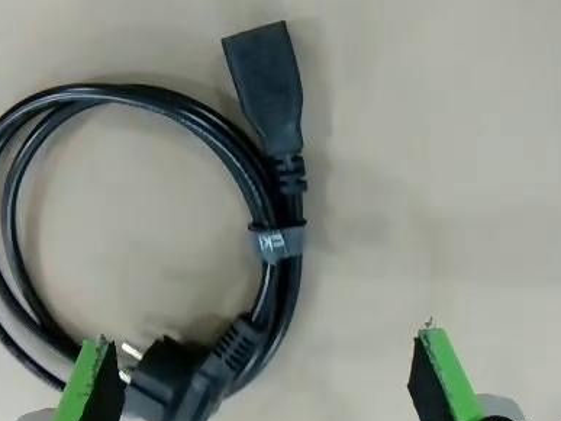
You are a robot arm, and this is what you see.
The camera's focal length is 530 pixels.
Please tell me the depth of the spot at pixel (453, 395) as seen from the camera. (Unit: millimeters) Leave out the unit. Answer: 108
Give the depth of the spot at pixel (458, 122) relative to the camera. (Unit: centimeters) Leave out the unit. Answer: 18.7
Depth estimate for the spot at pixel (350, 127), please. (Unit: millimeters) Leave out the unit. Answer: 193
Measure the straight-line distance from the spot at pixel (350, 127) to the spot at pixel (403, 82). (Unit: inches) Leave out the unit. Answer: 1.0
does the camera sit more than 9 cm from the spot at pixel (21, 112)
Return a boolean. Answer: true
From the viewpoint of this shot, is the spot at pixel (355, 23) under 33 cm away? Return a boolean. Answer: true
